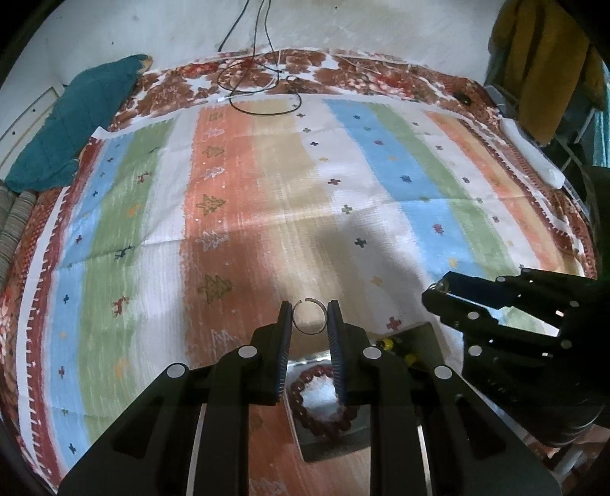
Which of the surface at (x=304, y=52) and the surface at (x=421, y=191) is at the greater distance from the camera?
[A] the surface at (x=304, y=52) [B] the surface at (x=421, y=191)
A
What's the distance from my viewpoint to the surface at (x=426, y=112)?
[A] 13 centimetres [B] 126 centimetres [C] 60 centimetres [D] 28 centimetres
C
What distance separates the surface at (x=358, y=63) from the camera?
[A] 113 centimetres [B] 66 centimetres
B
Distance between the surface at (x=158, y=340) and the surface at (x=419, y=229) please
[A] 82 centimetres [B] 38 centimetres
B
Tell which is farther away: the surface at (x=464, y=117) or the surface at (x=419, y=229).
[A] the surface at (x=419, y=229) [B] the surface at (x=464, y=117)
B
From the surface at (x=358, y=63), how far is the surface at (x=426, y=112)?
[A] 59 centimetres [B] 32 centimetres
B
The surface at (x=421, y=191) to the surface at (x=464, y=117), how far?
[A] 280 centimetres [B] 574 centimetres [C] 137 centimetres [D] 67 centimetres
D
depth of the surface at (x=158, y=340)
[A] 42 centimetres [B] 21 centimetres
B
